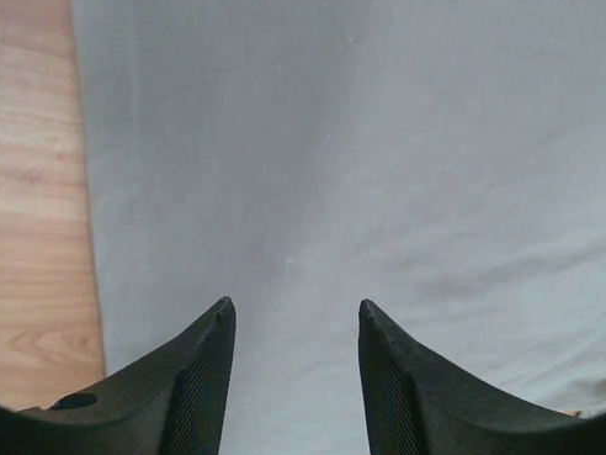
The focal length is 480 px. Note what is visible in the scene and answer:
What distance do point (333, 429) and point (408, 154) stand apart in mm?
195

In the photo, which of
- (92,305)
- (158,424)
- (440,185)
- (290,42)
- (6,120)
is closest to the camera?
(158,424)

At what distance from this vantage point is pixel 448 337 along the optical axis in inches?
12.61

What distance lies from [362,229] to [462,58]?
0.096m

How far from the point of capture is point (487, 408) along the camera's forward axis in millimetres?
68

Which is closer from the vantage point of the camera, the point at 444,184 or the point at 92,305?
the point at 92,305

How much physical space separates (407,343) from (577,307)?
0.310 m

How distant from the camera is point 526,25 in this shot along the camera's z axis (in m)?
0.234

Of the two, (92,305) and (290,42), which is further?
(92,305)

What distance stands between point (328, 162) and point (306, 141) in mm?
16

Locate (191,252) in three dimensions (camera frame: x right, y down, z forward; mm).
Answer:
(-53, 12, 226)

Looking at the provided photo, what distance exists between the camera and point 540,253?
0.313m

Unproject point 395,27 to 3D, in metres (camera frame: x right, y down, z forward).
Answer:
(0.040, -0.087, 0.212)

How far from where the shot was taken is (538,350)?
0.366 meters

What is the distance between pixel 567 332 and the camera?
367 mm

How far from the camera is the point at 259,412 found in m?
0.291

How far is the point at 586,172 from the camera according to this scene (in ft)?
0.965

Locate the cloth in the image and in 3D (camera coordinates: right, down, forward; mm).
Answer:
(389, 157), at (43, -35, 241)
